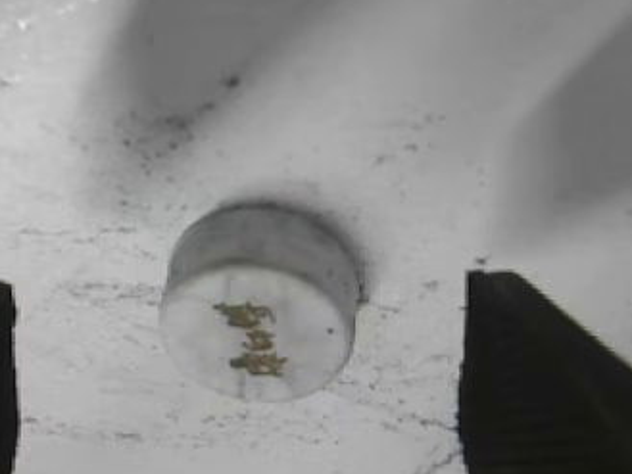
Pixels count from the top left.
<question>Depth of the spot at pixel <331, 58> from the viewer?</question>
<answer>Roughly 4.7 inches.</answer>
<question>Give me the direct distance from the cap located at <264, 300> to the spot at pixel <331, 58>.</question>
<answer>Roughly 1.4 inches.</answer>
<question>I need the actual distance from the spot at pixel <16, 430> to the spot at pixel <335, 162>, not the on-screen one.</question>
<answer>Roughly 2.1 inches.</answer>
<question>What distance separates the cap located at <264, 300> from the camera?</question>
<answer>Roughly 5.2 inches.</answer>
